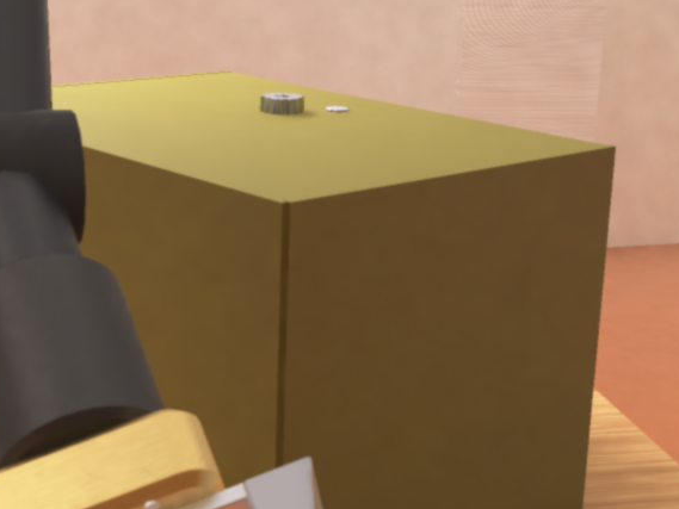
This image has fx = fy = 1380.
<question>I need to know: is the gear located at (282, 104) nearer the camera than point (425, 180) is?
A: Yes
B: No</question>
<answer>B</answer>
<question>I need to know: is point (596, 446) nearer the camera than point (470, 393) is?
A: No
B: Yes</question>
<answer>A</answer>
<question>I need to know: is point (5, 144) nearer the camera than point (150, 343) is?
A: No
B: Yes</question>
<answer>B</answer>
<question>What is the depth value of point (381, 228)?
A: 34.9 centimetres
B: 54.9 centimetres
C: 135.2 centimetres
D: 86.1 centimetres</question>
<answer>D</answer>
